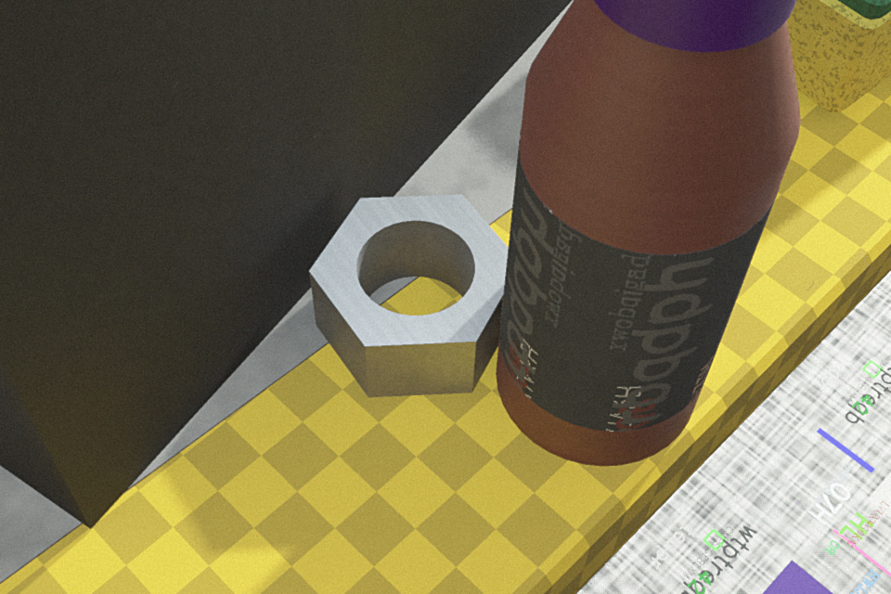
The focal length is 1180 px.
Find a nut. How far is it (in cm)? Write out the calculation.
Pixel: (409, 251)
Edge pixels: (406, 197), (413, 395)
Size in the image = √((413 - 406)² + (395 - 197)²) = 198 px
True size ≈ 4.3 cm
Distance = focal length · true size / size in the image = 1180 · 4.3 / 198 = 25.6 cm
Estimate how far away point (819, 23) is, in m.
0.287
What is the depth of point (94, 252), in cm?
19.0
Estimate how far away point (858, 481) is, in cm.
115.3
